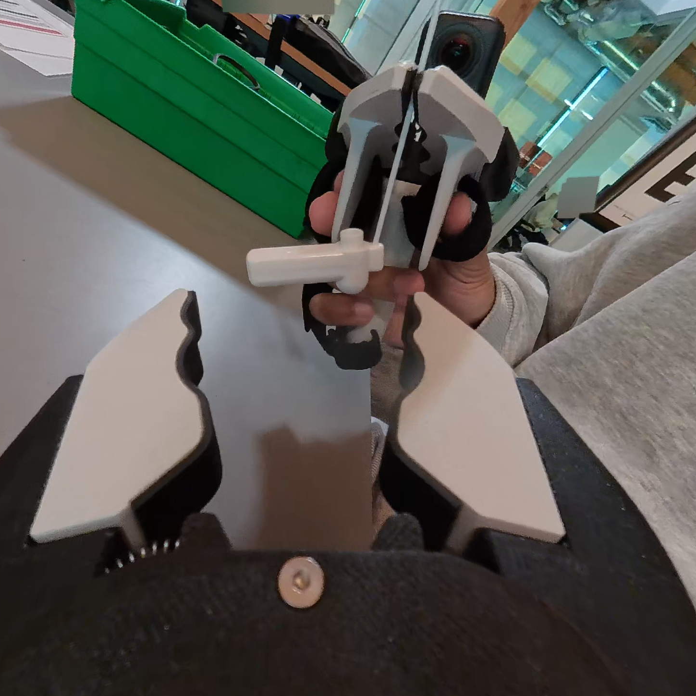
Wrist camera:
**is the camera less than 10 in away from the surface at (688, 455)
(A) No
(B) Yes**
(B) Yes

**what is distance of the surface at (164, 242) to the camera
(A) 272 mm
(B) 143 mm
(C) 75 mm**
(A) 272 mm

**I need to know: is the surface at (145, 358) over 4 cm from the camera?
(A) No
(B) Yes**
(B) Yes

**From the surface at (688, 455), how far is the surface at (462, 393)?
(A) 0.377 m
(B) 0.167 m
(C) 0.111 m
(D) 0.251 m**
(B) 0.167 m

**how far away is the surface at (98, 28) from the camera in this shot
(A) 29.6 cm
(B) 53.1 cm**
(A) 29.6 cm

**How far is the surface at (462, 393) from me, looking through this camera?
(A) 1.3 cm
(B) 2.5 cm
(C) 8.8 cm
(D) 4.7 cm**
(C) 8.8 cm

